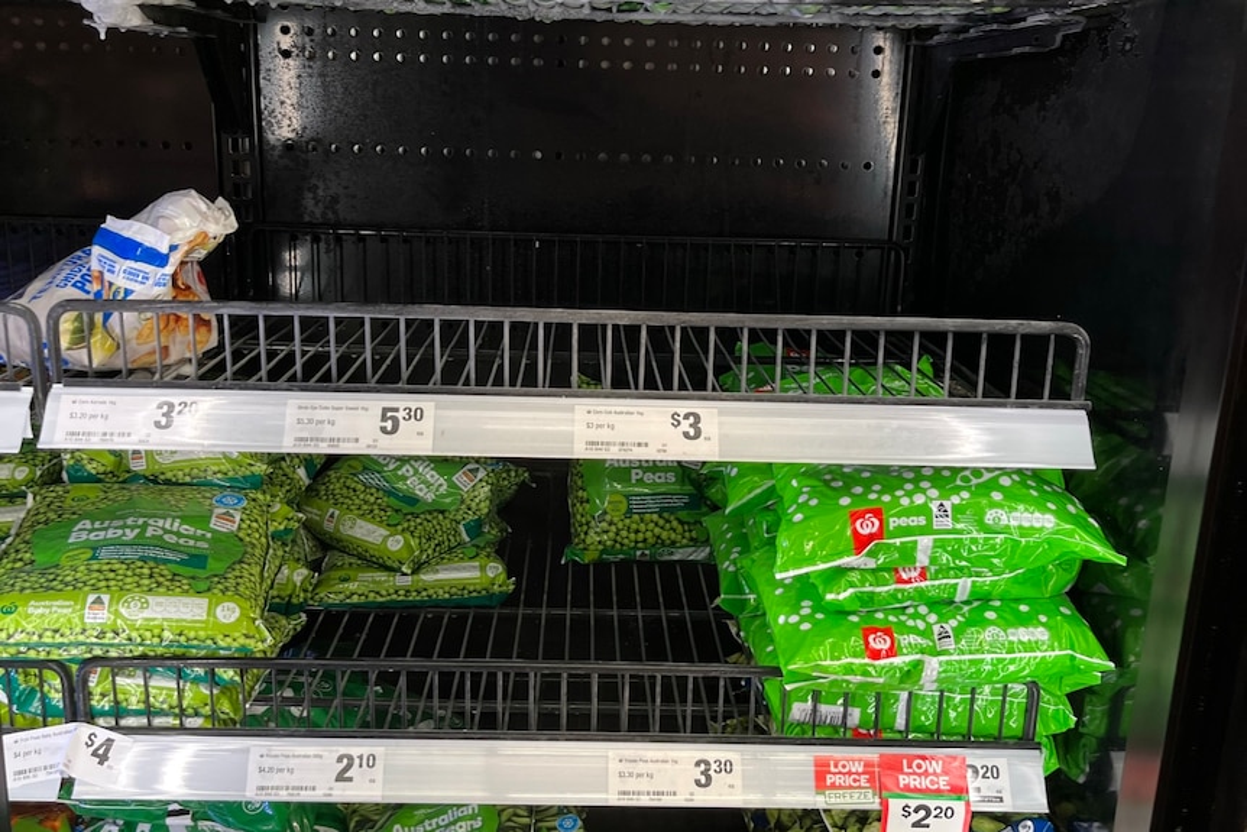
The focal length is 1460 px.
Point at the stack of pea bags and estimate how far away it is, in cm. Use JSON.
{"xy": [906, 586], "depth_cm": 106.5}
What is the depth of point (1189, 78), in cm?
93.9
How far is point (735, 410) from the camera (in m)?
0.96
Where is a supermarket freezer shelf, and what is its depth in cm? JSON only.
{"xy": [567, 427], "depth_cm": 96.0}
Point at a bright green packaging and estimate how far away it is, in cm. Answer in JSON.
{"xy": [929, 640], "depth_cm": 105.8}
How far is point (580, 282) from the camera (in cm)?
134.9
